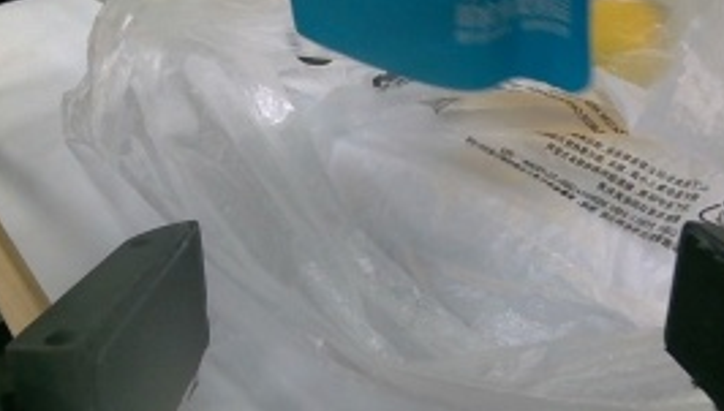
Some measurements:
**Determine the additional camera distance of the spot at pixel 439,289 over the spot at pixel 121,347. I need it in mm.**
Around 134 mm deeper.

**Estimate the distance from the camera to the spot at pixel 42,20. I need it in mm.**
That's 478 mm.

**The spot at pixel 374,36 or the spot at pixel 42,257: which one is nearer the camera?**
The spot at pixel 374,36 is the nearer one.

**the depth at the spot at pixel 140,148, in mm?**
Looks like 300 mm.

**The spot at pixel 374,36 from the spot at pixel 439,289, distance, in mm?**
Close to 87 mm.

